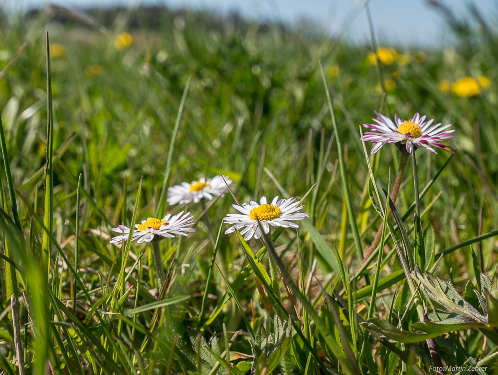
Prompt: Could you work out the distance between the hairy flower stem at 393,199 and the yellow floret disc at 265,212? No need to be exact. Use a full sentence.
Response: The real-world distance between the hairy flower stem at 393,199 and the yellow floret disc at 265,212 is approximately 4 cm.

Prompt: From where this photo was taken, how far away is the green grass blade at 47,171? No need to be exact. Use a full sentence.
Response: The distance between the camera and the green grass blade at 47,171 comes out to 15 cm.

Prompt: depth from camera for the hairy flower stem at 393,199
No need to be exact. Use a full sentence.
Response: The hairy flower stem at 393,199 has a depth from the camera of 16 cm.

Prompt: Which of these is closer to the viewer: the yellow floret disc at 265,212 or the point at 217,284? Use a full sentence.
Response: From the camera's viewpoint, the closer of the yellow floret disc at 265,212 and the point at 217,284 is the yellow floret disc at 265,212.

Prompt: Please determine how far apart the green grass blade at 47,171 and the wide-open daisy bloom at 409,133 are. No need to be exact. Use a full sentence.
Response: The straight-line distance between the green grass blade at 47,171 and the wide-open daisy bloom at 409,133 is 9 cm.

